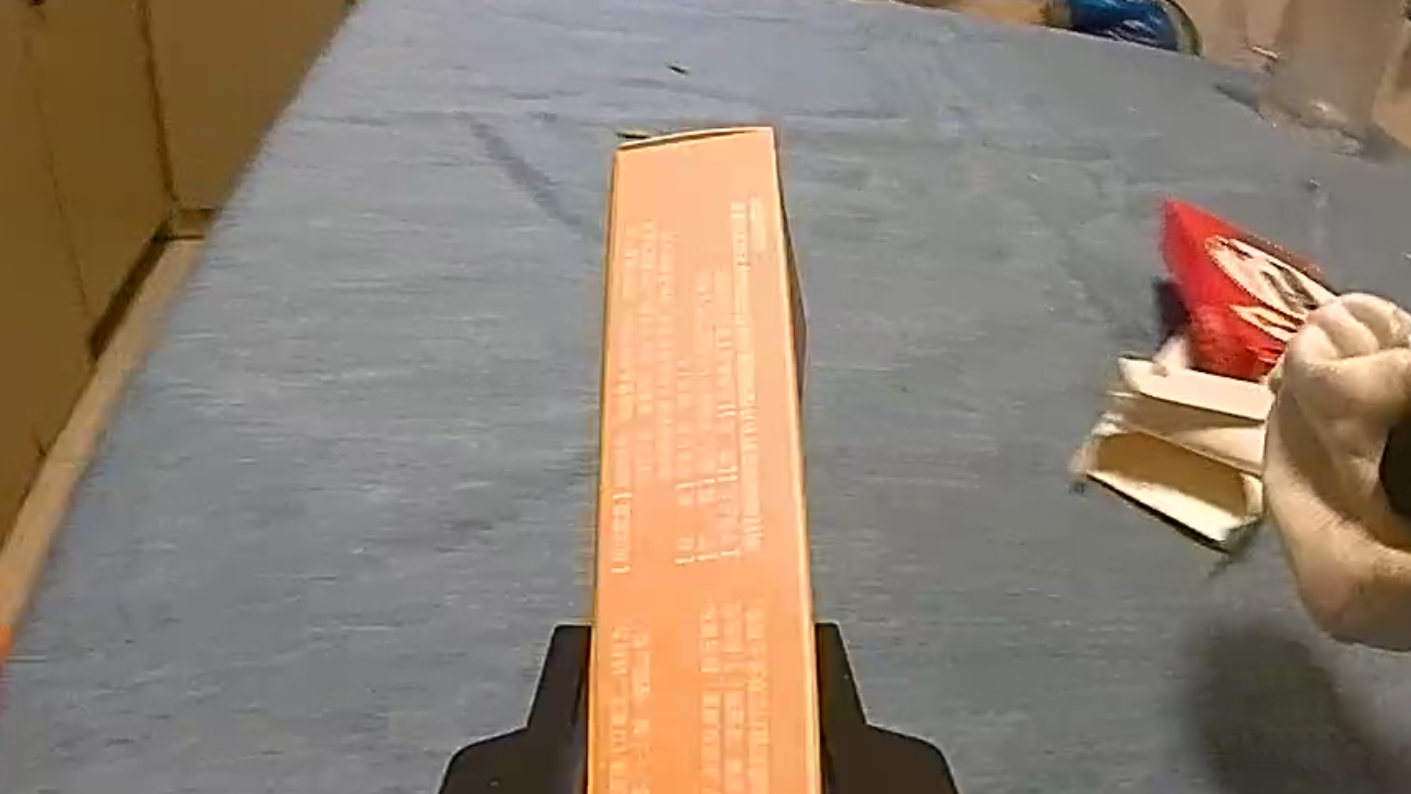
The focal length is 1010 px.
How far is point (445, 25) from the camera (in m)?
0.485
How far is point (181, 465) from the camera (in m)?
0.224
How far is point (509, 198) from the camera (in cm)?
34.6
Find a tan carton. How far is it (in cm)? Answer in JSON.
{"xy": [700, 691], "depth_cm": 9.5}
